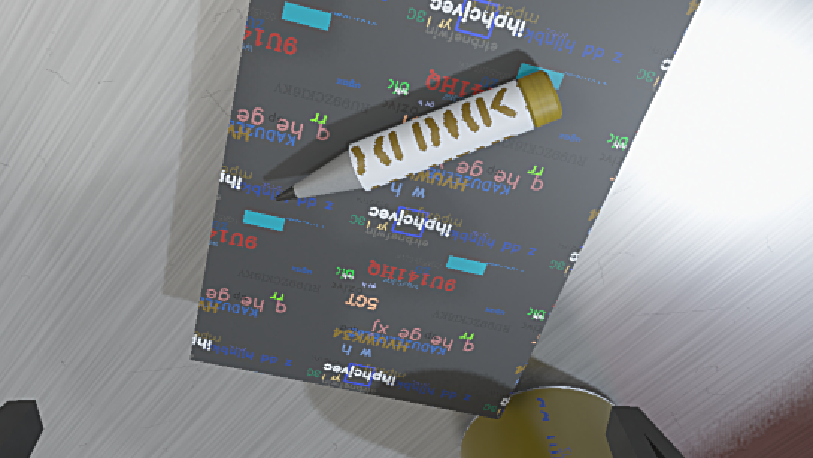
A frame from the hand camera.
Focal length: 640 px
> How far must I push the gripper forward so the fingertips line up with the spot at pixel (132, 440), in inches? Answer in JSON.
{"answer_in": 5.6}
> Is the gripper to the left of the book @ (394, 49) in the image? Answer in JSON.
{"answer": true}
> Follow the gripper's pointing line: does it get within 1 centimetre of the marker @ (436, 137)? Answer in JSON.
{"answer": false}
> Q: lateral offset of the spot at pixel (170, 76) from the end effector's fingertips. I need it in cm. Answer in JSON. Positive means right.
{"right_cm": -6.1}
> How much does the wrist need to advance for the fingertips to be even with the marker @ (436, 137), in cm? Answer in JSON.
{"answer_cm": 9.9}
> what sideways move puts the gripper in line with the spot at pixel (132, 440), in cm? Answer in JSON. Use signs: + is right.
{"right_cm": -10.3}
